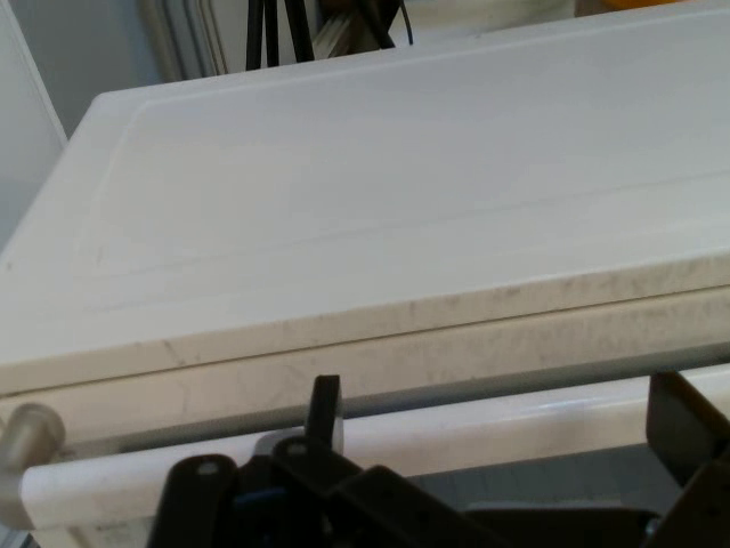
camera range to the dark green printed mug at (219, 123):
No dark green printed mug visible
range to point (386, 430):
24.2 centimetres
